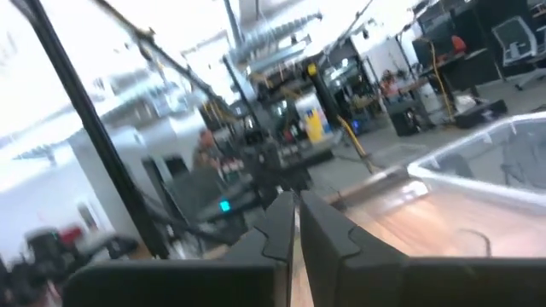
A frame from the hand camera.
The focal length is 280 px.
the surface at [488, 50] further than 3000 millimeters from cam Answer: Yes.
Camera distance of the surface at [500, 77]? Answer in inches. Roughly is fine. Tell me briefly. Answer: The surface at [500, 77] is at a depth of 185 inches.
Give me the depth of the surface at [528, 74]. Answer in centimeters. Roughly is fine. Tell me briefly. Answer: The surface at [528, 74] lies at roughly 448 centimeters from the camera.
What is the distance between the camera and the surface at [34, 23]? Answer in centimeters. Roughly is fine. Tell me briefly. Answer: From the viewpoint of this photo, the surface at [34, 23] is 71 centimeters away.
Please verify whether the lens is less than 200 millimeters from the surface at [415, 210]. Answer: No.
